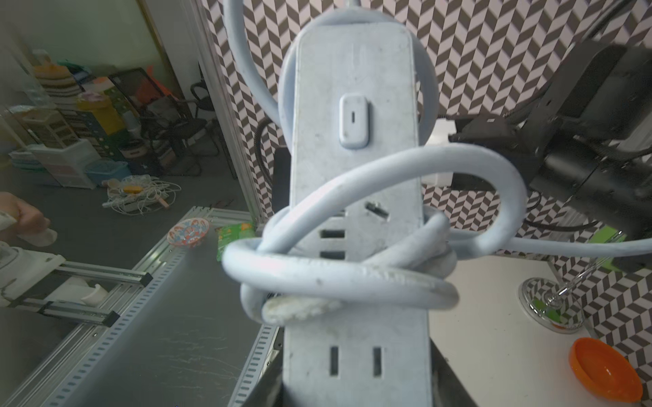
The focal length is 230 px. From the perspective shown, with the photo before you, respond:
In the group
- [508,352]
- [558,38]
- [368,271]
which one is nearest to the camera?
[368,271]

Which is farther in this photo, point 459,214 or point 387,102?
point 459,214

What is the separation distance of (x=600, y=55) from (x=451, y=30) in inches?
13.23

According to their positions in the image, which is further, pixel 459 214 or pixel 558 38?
pixel 459 214

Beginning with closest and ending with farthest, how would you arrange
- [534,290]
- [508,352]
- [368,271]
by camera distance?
[368,271] < [508,352] < [534,290]

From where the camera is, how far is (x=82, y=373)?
19.58 inches

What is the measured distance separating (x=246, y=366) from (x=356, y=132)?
59.9cm

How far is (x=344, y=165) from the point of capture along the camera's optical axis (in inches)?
3.19

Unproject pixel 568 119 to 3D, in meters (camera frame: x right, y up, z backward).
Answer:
(0.217, 0.079, -0.211)

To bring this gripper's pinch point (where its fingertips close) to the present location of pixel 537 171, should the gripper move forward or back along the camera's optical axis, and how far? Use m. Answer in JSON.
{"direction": "forward", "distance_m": 0.150}

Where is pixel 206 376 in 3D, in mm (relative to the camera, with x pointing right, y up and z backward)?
(-283, -342, -501)

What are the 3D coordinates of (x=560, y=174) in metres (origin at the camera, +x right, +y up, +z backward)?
(0.230, 0.034, -0.232)

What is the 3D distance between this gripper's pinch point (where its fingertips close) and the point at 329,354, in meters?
0.022

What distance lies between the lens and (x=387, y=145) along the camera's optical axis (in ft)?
0.268

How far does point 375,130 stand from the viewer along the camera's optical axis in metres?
0.083

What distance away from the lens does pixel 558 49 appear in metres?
0.443

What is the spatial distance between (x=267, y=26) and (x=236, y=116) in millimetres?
228

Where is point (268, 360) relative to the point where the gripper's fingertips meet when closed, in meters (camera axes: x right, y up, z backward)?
(-0.158, -0.272, -0.430)

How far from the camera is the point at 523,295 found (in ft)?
2.113

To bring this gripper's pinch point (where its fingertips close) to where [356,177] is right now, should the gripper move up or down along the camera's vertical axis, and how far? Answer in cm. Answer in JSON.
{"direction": "up", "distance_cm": 6.0}

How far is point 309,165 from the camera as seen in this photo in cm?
8.1

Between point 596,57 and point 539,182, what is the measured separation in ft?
0.358

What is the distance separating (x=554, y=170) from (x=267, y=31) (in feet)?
1.865

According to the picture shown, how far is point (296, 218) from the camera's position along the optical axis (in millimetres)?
70

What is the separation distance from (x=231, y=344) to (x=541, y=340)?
77.7 cm

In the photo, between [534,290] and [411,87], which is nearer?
[411,87]

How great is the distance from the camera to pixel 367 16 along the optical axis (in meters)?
0.092
